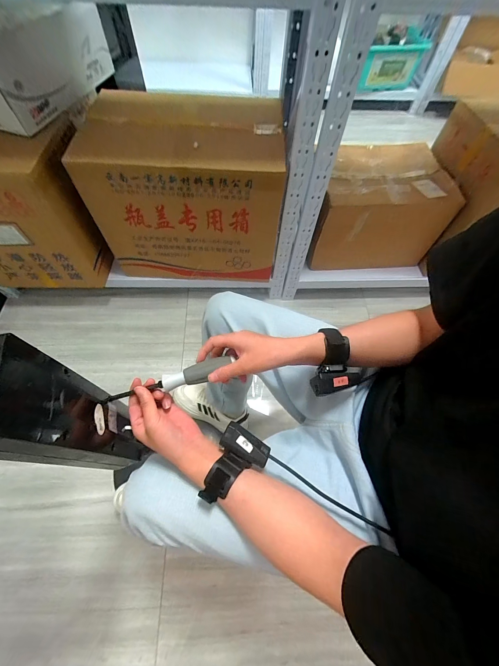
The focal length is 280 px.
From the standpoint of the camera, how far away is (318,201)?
0.81 meters

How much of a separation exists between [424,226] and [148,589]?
147.0cm

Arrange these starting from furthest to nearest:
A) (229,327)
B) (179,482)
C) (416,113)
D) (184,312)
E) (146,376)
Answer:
(416,113)
(184,312)
(146,376)
(229,327)
(179,482)

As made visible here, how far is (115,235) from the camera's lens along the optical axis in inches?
38.02

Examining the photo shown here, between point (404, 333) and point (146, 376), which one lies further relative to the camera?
point (146, 376)

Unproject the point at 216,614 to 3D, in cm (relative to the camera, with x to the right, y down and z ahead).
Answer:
(-8.9, 76.4, 75.1)

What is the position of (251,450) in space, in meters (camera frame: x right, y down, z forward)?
(0.003, 0.158, 0.371)

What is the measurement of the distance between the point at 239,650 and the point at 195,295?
1160 mm

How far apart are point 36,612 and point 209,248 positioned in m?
1.18

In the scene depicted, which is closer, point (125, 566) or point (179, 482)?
point (179, 482)

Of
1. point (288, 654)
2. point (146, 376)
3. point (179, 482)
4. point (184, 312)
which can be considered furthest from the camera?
point (184, 312)

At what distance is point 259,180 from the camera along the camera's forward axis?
747mm

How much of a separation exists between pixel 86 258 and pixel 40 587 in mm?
1011

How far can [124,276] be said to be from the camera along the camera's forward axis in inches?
45.27

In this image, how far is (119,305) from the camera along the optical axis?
4.201 ft

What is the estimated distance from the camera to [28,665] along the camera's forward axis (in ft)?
2.32

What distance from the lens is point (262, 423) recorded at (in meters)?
0.99

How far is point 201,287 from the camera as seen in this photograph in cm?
119.8

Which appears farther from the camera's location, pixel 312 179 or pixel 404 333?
pixel 312 179

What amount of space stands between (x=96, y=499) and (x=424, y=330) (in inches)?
40.14

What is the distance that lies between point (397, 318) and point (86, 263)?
3.489 ft

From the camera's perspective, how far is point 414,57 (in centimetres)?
156.8

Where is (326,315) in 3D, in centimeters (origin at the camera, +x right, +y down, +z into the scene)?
(34.7, -7.9, 124.9)
